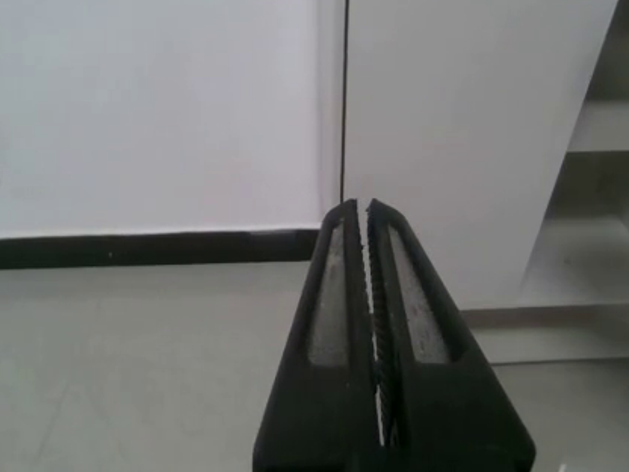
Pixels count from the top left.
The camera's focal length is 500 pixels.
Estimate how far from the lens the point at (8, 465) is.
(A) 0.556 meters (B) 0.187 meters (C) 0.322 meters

A

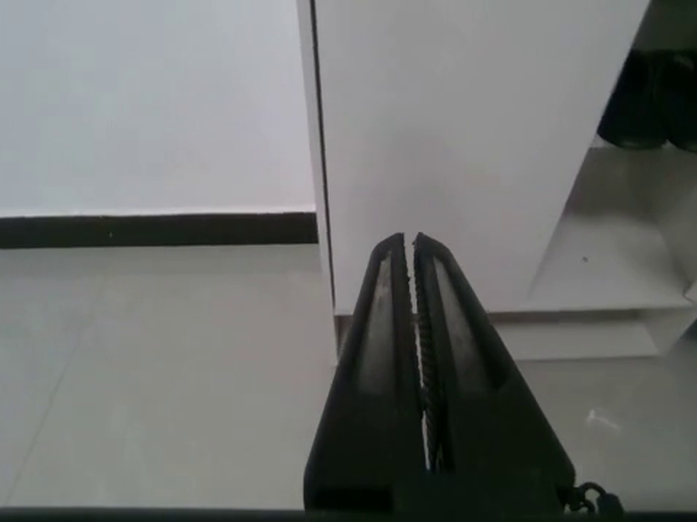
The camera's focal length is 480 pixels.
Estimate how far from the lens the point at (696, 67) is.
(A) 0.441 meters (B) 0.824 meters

A

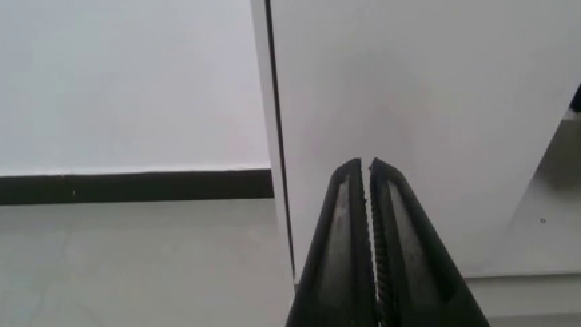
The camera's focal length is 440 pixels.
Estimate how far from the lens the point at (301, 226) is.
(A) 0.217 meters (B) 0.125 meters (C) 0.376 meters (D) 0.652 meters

C

